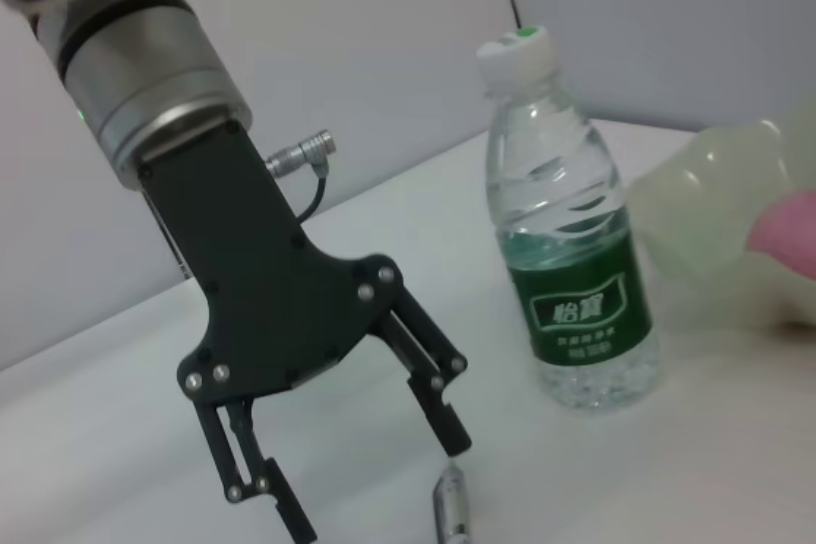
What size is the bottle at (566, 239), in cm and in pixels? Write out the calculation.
Real size ≈ 18.0 cm
Opposite edges: (510, 34), (613, 407)
Size in the image = √((613 − 510)² + (407 − 34)²) = 387 px
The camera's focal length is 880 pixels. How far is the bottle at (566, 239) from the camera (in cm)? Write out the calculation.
Distance = focal length × real size ÷ size in the image = 880 × 18.0 ÷ 387 = 40.9 cm
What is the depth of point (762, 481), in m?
0.355
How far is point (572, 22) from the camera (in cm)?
79.3
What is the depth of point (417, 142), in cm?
89.5
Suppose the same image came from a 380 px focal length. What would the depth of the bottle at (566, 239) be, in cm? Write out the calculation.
Distance = focal length × real size ÷ size in the image = 380 × 18.0 ÷ 387 = 17.7 cm
